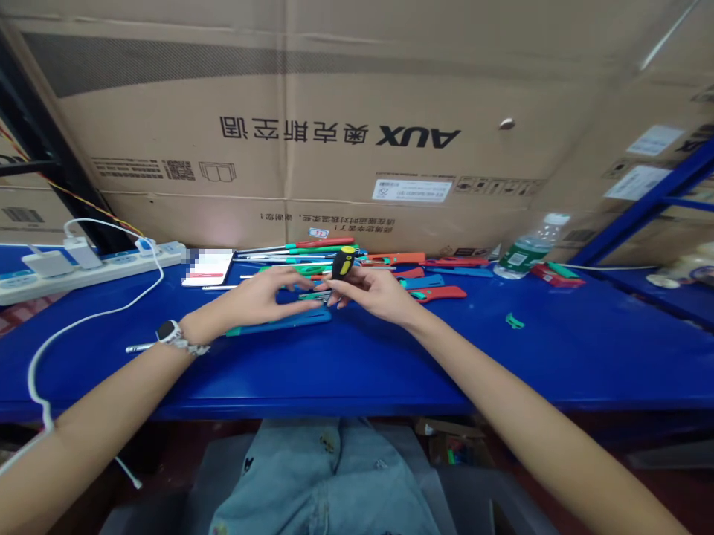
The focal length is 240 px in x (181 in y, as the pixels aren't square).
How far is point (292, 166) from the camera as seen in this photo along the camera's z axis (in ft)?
1.349

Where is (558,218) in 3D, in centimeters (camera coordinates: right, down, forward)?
(36.4, -11.9, 51.3)

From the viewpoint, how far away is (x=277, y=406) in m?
0.384

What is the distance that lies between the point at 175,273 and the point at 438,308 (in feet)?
1.798

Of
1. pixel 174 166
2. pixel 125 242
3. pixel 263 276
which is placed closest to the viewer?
pixel 263 276

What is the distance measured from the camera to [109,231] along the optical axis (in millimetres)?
423

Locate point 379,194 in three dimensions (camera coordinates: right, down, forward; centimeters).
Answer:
(4.1, -18.7, 47.8)

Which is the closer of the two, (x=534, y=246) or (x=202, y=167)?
(x=202, y=167)

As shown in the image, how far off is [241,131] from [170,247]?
326 mm

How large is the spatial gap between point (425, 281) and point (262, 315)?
1.100ft

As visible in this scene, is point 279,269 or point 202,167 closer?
point 279,269

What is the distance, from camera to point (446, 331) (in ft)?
0.946

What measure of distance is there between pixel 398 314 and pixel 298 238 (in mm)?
336

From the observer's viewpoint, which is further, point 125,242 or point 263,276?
point 125,242

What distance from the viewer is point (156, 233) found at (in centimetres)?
46.0

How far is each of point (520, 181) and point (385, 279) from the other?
41.1 cm

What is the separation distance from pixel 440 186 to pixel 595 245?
49.7 centimetres

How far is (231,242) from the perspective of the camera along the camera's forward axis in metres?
0.502

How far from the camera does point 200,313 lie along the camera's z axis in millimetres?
245

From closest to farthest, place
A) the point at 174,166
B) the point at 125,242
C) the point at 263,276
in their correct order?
the point at 263,276 < the point at 174,166 < the point at 125,242

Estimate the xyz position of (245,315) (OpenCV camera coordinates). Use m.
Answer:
(-0.128, 0.073, 0.257)

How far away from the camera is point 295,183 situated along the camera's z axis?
43.6 centimetres

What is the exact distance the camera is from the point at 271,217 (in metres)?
0.477
